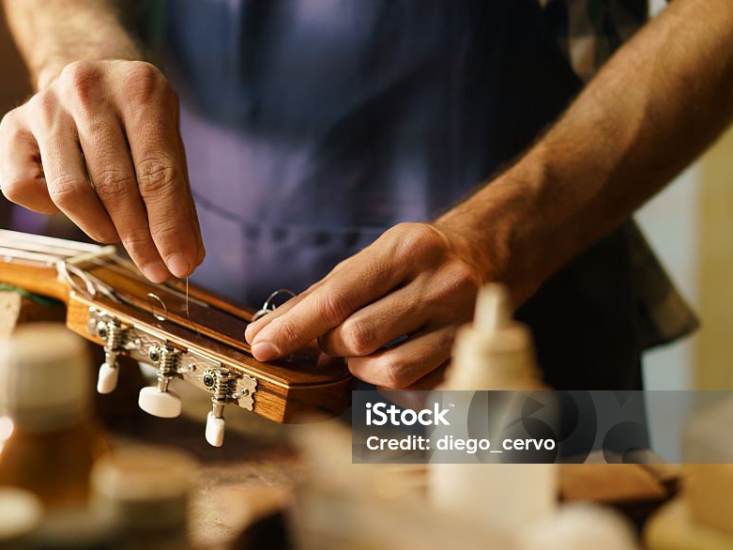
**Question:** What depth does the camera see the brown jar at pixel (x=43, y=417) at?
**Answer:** About 0.668 m.

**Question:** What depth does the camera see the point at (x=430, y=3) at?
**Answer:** About 1.232 m.

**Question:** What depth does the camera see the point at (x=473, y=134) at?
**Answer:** About 1.258 m.

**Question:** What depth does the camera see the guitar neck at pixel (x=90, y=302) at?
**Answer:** About 1.050 m.

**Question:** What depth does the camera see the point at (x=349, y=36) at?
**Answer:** About 1.246 m.

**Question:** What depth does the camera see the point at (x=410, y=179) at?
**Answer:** About 1.259 m.

